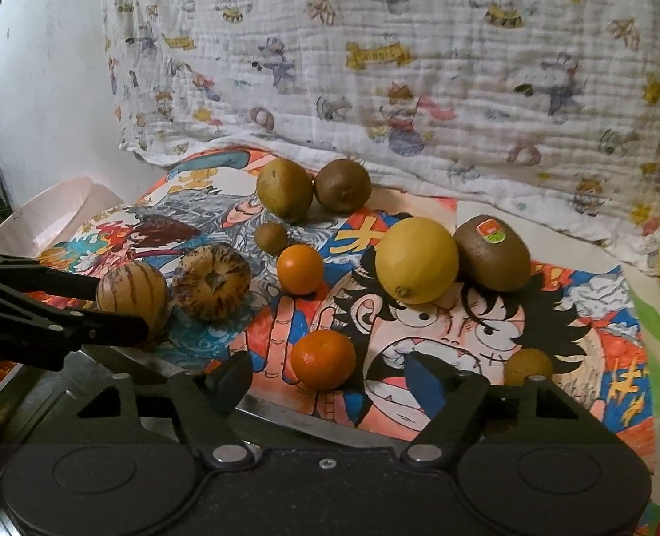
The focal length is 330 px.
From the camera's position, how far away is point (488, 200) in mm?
329

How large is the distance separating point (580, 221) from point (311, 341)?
12.42 inches

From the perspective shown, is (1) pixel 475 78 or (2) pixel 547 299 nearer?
(2) pixel 547 299

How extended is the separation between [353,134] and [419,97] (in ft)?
0.29

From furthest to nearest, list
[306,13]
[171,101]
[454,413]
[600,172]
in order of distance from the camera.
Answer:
[171,101] → [306,13] → [600,172] → [454,413]

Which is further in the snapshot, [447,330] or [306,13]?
[306,13]

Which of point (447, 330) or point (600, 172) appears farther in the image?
point (600, 172)

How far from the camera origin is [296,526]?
1.49 inches

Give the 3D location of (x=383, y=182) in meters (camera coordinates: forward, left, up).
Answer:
(0.359, -0.060, 0.096)

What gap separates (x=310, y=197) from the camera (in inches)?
12.17

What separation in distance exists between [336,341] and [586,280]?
0.23 meters

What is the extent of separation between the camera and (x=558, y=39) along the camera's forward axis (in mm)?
197

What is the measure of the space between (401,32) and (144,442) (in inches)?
14.27

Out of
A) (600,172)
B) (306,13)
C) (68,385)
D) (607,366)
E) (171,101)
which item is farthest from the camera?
(171,101)

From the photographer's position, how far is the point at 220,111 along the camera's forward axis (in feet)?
1.40

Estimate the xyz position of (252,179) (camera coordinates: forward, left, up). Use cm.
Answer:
(38.1, 9.2, 10.6)

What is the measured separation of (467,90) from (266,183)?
0.22 metres

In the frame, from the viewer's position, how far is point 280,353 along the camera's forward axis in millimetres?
199

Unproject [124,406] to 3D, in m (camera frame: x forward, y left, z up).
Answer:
(0.064, 0.050, -0.033)

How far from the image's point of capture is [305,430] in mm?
148

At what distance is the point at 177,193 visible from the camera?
0.37 m

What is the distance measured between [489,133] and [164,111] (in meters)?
0.49

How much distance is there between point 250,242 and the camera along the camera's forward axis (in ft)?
0.97
